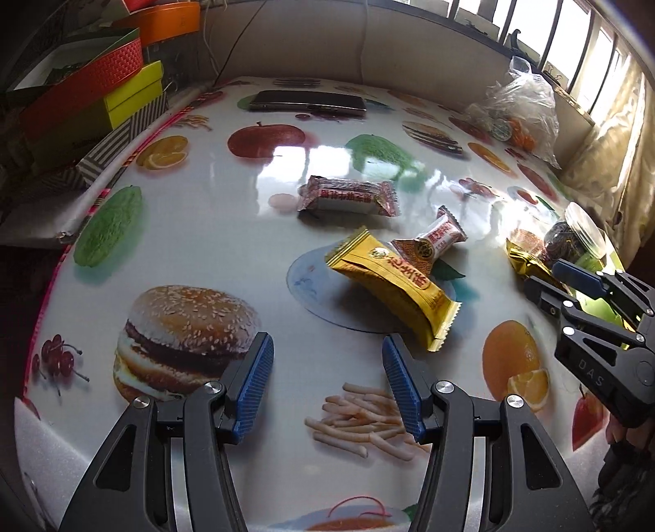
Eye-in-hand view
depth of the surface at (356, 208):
177 millimetres.
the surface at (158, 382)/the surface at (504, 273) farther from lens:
The surface at (504, 273).
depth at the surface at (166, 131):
240 millimetres.
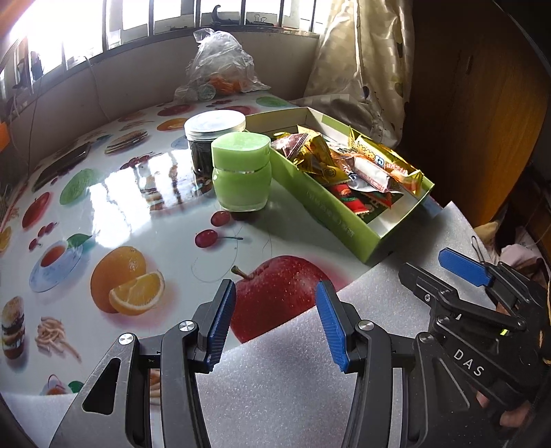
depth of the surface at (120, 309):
128 millimetres.
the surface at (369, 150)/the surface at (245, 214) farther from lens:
The surface at (369, 150).
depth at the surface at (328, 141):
301 millimetres.
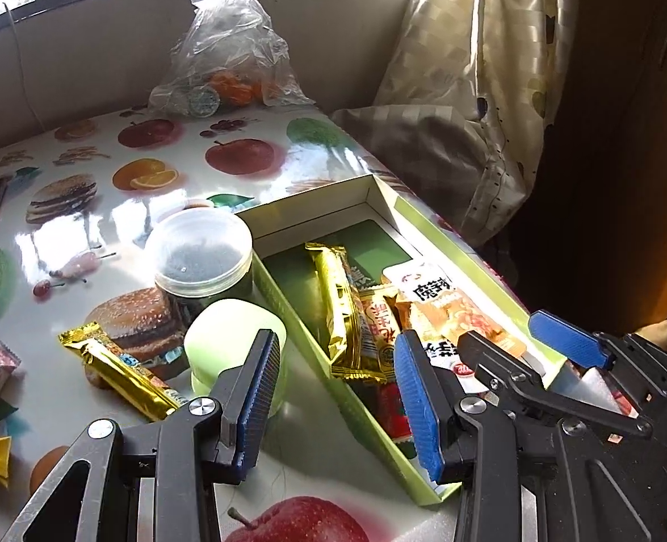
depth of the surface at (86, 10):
319 millimetres.
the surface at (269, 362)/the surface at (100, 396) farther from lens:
The surface at (100, 396).
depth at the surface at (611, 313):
683 millimetres.
